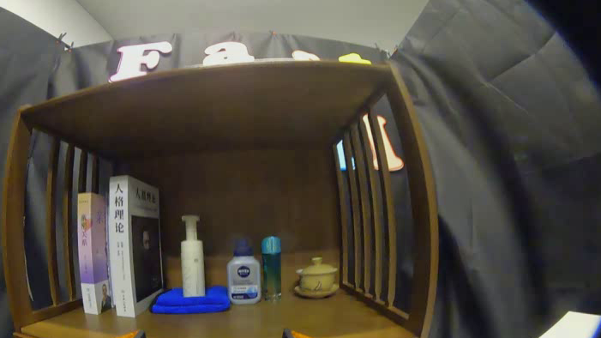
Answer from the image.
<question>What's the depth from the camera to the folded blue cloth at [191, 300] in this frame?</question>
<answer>around 0.388 m</answer>
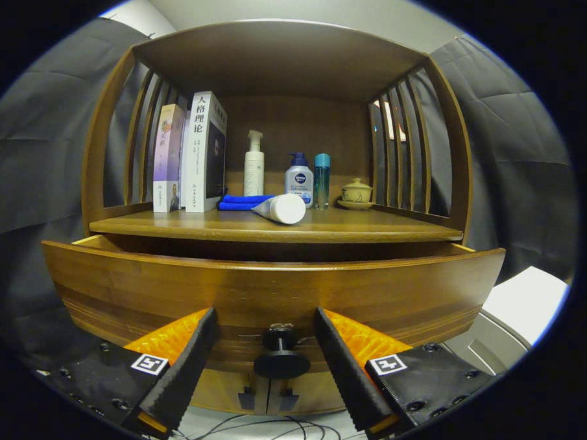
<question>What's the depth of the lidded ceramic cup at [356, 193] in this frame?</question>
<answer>around 0.465 m</answer>
